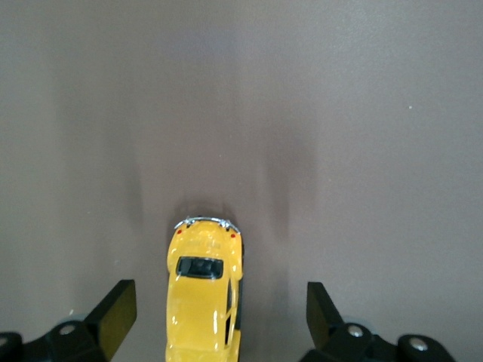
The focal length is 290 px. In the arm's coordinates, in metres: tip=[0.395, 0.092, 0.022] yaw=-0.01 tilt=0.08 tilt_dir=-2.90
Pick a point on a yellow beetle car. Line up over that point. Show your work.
Yellow beetle car: pixel (204, 301)
Going straight down, the gripper lands at: (224, 288)
Offset right in the image ≈ -0.009 m
Offset up in the image ≈ -0.003 m
Image right, in the arm's axes = (cos(yaw), sin(yaw)) = (cos(-0.01), sin(-0.01)) = (1.000, -0.010)
Image up, in the arm's axes = (-sin(yaw), cos(yaw)) = (0.010, 1.000)
Move = offset right * image right + offset up * image up = -0.009 * (1.000, -0.010) + (-0.003) * (0.010, 1.000) = (-0.009, -0.003) m
New position = tip + move = (0.395, 0.092) + (-0.009, -0.003) = (0.386, 0.089) m
Length of the move = sqrt((-0.009)^2 + (-0.003)^2) = 0.009 m
Lined up to begin with (within 0.02 m)? 0.009 < 0.02, so yes
